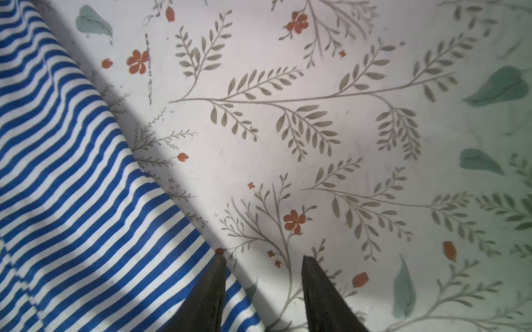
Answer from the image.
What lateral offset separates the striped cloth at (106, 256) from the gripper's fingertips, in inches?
4.1 inches left to line up with the striped cloth at (106, 256).
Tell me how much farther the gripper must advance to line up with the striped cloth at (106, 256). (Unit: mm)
21 millimetres.
